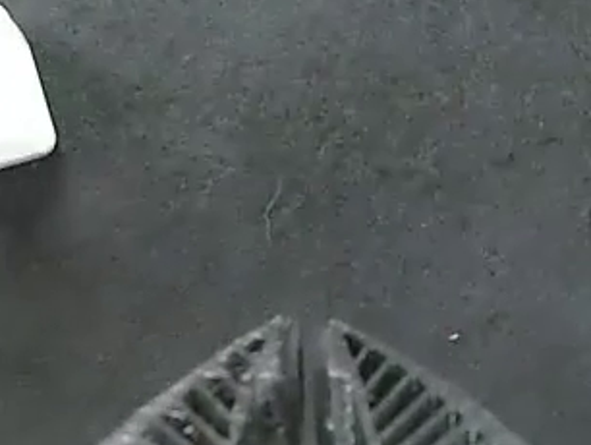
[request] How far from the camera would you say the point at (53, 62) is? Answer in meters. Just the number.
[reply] 0.212
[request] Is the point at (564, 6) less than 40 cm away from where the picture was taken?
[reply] yes
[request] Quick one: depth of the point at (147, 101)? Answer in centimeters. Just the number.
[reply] 21.0
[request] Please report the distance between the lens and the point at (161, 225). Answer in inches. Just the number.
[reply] 8.0
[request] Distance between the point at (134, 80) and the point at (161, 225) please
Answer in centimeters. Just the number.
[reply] 3.6
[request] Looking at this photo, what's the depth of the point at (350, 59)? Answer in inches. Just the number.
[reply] 8.4
